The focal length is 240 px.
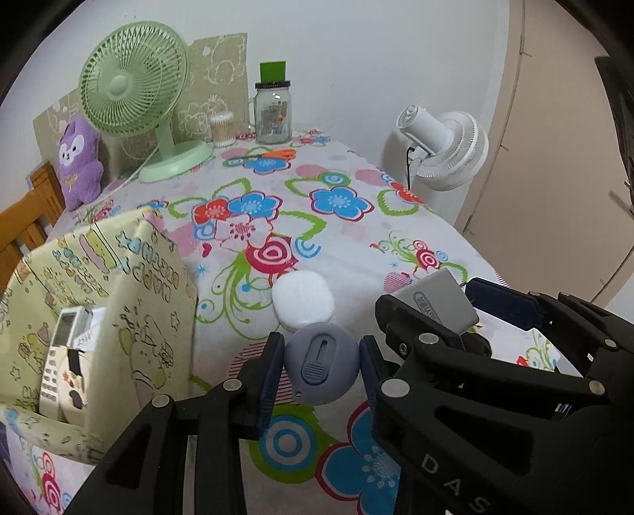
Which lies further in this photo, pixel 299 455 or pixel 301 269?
pixel 301 269

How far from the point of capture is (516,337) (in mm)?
180

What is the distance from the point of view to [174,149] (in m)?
0.395

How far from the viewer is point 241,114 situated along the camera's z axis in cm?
48.4

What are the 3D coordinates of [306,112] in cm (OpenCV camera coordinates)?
(-3.4, -44.6, 55.0)

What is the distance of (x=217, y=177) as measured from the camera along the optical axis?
13.89 inches

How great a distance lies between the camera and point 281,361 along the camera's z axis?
0.355 ft

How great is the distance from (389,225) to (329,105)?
50.5 cm

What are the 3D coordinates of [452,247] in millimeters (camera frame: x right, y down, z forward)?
(161, -36, 261)

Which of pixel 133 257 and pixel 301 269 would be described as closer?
pixel 133 257

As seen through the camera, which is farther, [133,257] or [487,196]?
[487,196]

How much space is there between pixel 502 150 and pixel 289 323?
120.1 cm

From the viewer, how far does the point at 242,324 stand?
0.188 metres

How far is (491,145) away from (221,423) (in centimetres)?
129.5

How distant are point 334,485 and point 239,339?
12.9 centimetres

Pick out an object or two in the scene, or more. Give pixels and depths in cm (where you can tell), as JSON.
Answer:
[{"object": "white case", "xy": [303, 302], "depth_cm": 18.4}, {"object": "floral tablecloth", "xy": [356, 237], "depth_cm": 26.0}, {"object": "yellow box", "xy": [99, 316]}]

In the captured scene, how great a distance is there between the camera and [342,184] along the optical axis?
0.339 meters

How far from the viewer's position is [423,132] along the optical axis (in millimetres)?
542
